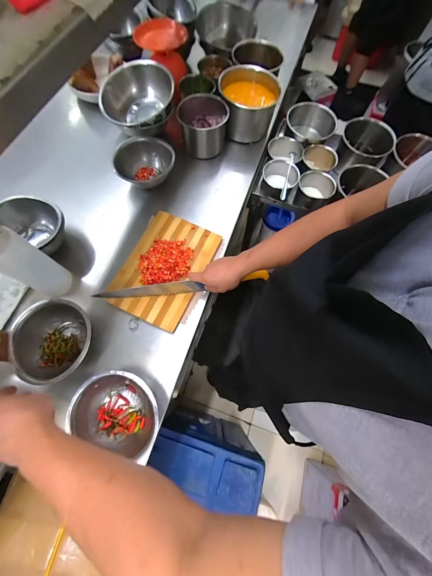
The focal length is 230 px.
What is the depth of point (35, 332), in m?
0.475
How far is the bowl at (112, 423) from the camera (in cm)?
47.6
